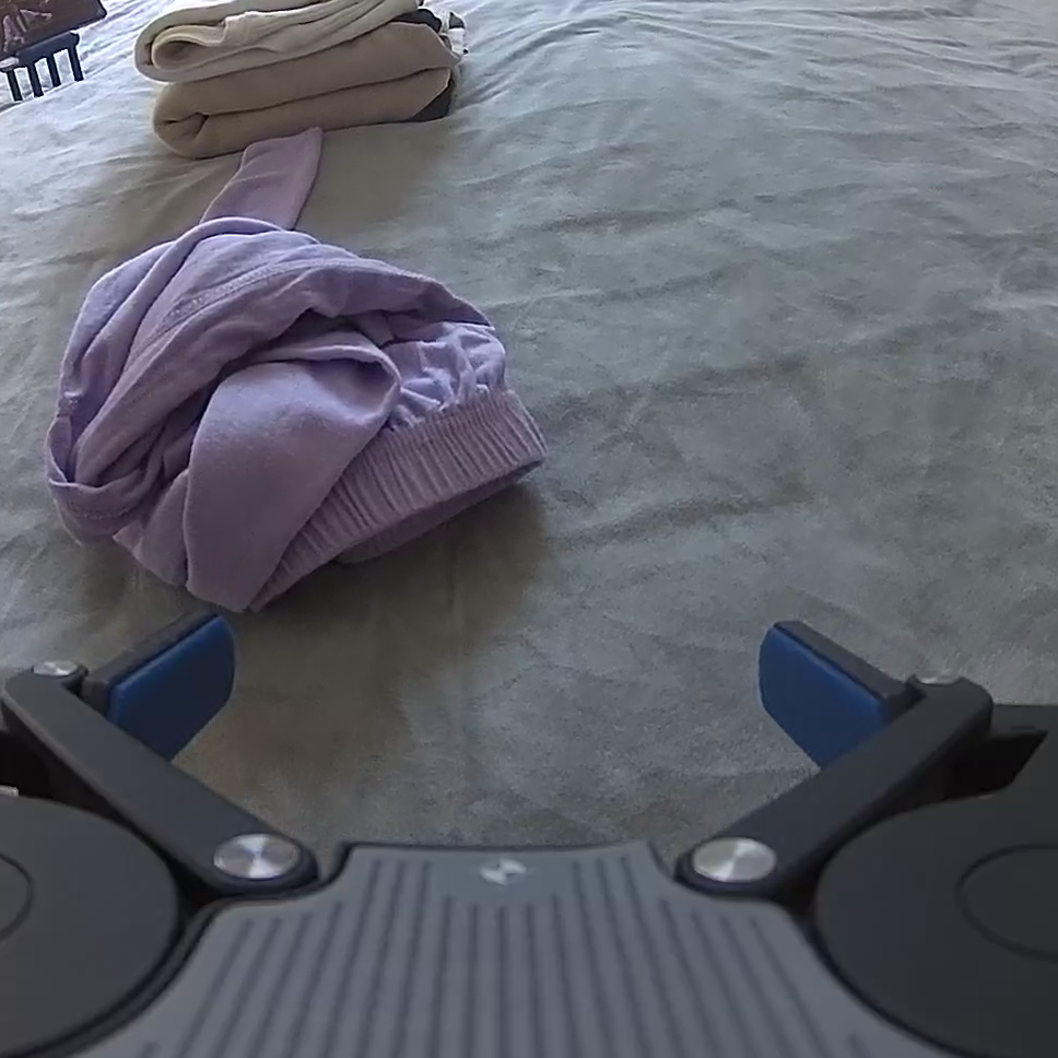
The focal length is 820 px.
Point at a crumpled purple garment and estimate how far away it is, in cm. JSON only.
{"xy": [271, 402], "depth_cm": 22.1}
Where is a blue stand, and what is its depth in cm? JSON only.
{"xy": [39, 50], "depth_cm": 66.6}
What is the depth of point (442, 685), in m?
0.204
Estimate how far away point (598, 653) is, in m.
0.207
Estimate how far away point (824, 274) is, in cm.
31.8
